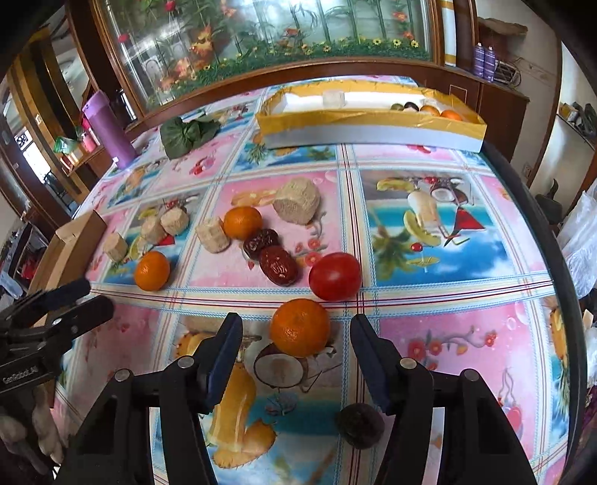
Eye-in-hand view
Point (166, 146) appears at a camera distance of 32.3 centimetres.
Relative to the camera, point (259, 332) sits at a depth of 14.2 centimetres.
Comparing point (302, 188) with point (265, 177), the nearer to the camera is point (302, 188).
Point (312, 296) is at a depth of 14.9 centimetres.
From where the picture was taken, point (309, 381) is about 11.8 centimetres away.
